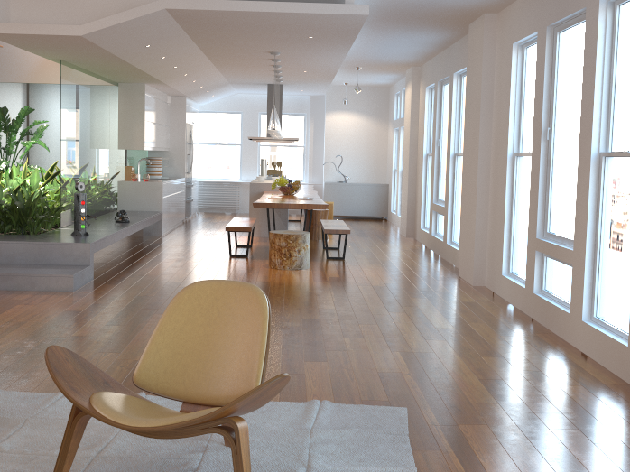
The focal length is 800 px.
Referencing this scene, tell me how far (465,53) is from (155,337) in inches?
273

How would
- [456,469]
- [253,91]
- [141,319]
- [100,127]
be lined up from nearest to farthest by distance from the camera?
[456,469]
[141,319]
[100,127]
[253,91]

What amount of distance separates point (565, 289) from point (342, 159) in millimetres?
10556

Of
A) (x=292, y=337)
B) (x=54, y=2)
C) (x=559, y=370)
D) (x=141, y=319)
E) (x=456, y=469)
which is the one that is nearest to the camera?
(x=456, y=469)

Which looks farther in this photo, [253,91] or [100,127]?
[253,91]

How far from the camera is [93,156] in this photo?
10.5 meters

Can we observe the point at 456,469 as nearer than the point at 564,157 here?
Yes

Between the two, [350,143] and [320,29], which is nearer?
[320,29]

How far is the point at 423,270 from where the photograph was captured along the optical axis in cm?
914

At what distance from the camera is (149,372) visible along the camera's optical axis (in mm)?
3199

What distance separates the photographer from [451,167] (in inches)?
395

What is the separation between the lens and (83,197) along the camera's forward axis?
832cm

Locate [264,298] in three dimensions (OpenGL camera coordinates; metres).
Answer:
(-0.20, -0.25, -3.24)

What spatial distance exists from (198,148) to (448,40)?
779cm

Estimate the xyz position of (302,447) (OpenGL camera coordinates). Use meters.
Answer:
(-0.05, -0.91, -3.48)

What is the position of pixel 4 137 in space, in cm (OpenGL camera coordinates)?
(-487, 154, -1248)

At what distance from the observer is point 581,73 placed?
573cm

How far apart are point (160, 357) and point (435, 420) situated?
145 centimetres

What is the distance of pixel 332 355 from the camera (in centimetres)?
513

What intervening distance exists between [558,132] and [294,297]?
2654 mm

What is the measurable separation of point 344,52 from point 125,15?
11.1 feet

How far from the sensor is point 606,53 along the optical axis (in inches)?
206

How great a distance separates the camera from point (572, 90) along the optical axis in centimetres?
591
